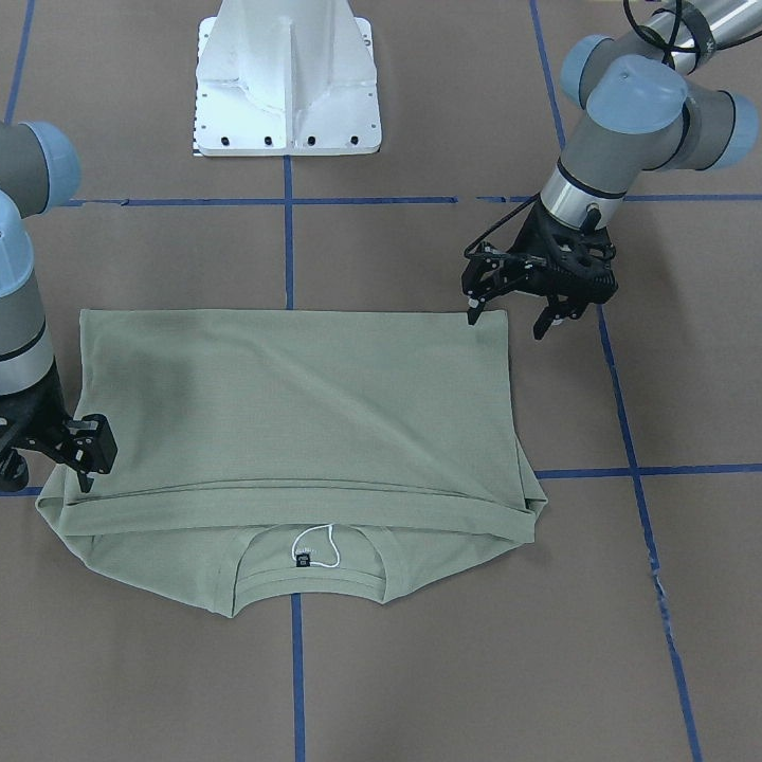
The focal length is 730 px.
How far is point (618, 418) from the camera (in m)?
0.89
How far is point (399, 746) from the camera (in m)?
0.72
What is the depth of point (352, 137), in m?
1.03
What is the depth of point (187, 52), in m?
1.11
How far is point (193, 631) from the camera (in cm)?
76.2
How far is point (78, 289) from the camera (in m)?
0.93
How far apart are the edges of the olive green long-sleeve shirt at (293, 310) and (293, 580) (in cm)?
32.7
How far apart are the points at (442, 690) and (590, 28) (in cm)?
103.1
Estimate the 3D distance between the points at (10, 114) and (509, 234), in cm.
72.5
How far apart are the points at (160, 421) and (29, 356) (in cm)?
29.8
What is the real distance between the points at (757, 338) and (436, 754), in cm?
65.2
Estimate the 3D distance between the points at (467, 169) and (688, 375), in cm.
40.5
